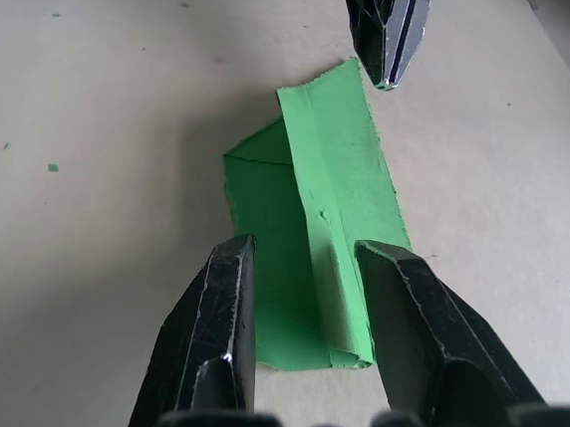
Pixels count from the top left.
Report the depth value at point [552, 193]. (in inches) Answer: 8
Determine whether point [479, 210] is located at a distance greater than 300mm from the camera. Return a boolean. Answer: false
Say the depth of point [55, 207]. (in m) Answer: 0.11
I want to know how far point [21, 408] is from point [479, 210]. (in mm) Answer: 178
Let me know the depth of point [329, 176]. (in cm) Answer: 14
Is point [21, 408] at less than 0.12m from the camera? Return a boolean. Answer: true
